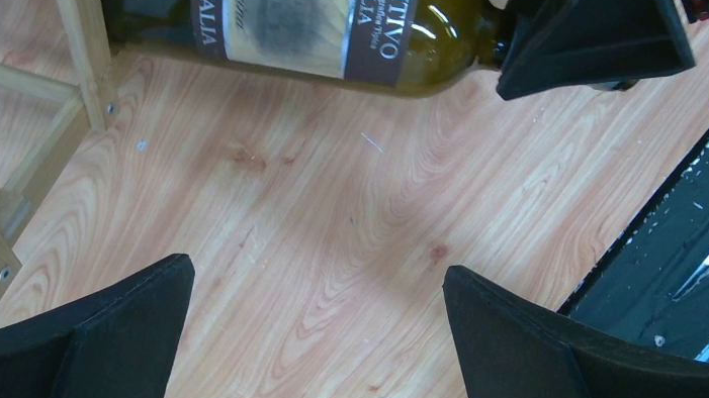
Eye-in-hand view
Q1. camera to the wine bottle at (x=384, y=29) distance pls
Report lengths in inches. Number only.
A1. 7.7

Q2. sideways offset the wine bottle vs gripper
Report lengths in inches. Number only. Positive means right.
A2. 1.1

